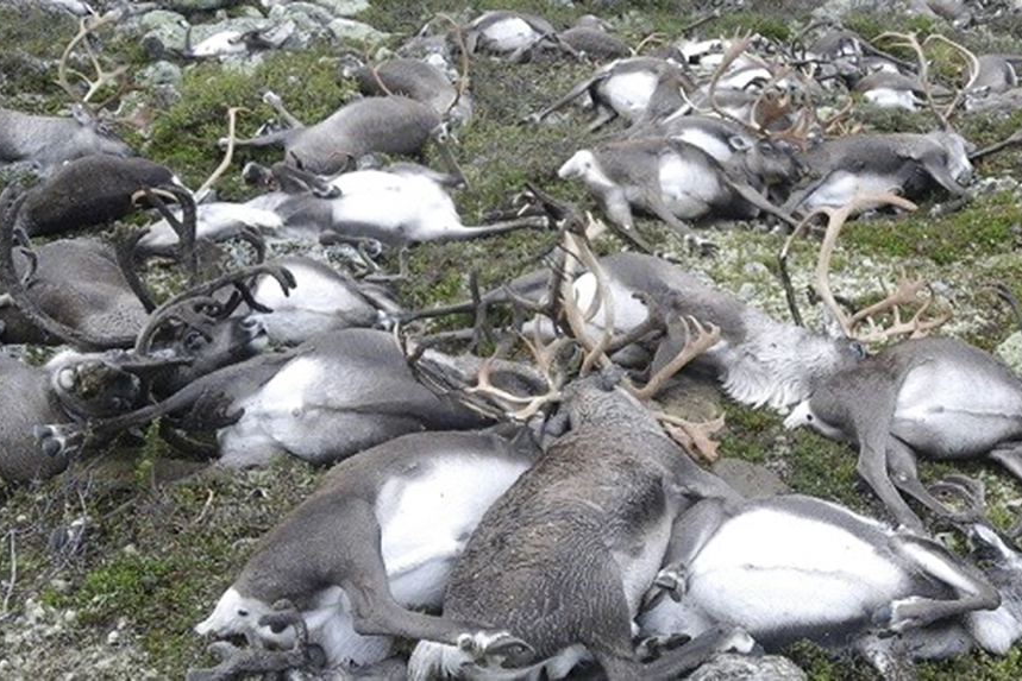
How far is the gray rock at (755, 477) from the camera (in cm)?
577.7
